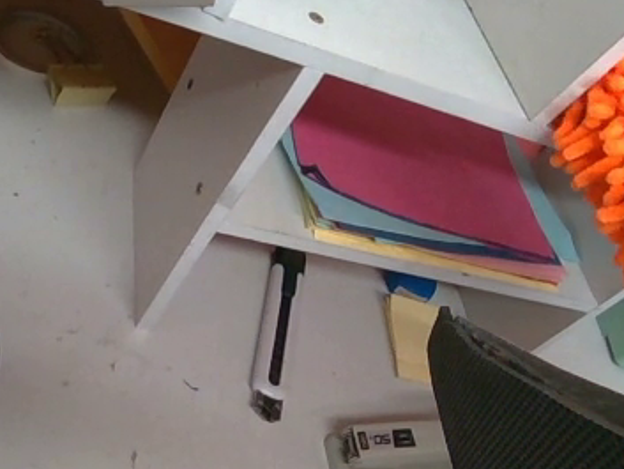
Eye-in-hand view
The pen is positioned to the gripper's right.
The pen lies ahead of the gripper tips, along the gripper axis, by 26.7 cm.
